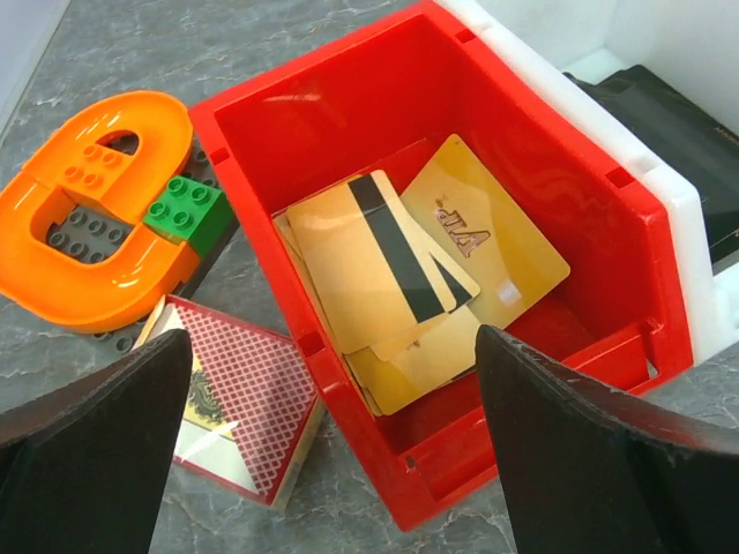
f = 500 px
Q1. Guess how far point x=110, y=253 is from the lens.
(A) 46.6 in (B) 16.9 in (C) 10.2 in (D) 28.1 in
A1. C

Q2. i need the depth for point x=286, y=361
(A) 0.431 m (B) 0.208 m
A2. B

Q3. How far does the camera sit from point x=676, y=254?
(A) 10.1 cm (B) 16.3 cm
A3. B

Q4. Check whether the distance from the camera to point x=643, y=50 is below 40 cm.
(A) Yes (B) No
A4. A

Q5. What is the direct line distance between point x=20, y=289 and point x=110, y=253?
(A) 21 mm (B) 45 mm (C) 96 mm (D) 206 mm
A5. B

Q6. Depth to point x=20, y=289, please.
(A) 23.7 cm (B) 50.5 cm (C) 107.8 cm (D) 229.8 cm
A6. A

